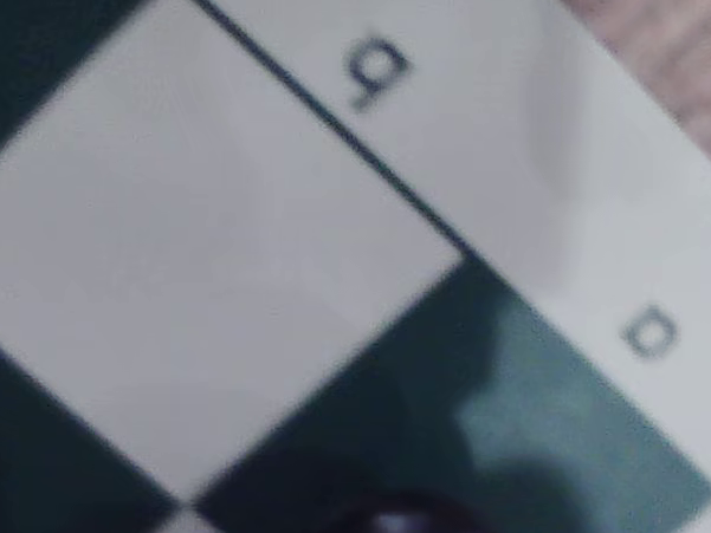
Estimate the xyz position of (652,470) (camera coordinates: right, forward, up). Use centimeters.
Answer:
(2.9, 13.9, -2.0)

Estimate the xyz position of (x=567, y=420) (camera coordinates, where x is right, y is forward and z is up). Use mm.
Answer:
(20, 138, -15)

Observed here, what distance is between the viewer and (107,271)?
133 mm

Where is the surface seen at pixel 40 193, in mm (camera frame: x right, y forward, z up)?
(-29, 131, 7)

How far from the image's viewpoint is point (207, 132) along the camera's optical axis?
0.425 ft

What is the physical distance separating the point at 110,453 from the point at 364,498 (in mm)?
26

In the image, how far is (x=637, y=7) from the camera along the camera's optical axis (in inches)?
5.06

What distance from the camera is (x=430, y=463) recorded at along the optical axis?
0.455 ft

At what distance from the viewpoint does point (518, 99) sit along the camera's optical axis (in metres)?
0.129

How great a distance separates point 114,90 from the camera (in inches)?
5.05

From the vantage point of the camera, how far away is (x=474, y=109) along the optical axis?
129 millimetres

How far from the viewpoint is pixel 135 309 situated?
5.27 inches

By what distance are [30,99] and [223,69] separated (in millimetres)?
18

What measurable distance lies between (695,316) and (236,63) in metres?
0.049

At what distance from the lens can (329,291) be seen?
13.4 centimetres

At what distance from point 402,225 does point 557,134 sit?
0.64 inches

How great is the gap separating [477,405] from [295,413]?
0.017 meters

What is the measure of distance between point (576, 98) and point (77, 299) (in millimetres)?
49
